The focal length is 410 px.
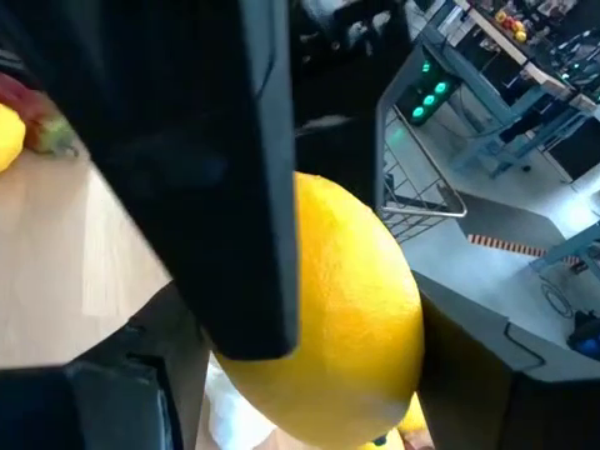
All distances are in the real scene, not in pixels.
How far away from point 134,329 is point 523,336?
6.7cm

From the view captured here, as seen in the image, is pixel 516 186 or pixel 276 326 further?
pixel 516 186

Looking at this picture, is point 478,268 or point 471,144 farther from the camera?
point 471,144

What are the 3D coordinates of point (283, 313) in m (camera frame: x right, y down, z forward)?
(-0.003, 0.015, 0.069)

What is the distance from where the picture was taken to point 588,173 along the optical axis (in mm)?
3913

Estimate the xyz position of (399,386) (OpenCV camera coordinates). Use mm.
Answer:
(20, 33, 83)

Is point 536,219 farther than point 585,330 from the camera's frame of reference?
Yes

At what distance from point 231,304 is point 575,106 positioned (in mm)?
3874

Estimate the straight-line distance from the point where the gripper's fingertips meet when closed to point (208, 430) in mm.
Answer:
226

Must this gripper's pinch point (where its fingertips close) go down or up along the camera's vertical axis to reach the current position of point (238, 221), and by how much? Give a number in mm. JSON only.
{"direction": "up", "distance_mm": 19}

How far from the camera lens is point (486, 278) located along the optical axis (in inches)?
101.77

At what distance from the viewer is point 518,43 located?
2.945 meters

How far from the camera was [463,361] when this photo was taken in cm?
7.5

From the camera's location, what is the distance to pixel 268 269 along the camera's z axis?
64 mm

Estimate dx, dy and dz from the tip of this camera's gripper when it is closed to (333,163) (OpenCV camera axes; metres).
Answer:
(0.010, -0.039, 0.026)

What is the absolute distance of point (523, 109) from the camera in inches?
122.30

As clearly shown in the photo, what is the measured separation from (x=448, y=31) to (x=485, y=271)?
2.187 metres

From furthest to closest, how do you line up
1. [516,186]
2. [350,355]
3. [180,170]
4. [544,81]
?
[516,186] → [544,81] → [350,355] → [180,170]

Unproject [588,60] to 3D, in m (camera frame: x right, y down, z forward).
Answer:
(2.142, -1.229, 3.210)

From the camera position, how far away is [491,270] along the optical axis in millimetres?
2673

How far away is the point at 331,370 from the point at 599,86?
3.981m

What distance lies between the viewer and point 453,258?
8.297 ft

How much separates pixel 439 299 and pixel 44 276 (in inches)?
11.63

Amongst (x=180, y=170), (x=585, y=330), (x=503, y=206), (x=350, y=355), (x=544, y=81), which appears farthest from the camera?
(x=503, y=206)

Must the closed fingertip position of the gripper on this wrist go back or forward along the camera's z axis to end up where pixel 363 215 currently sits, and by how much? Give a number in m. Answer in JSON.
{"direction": "back", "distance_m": 0.023}

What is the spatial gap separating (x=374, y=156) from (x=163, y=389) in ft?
0.309

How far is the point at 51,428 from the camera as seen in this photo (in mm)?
36
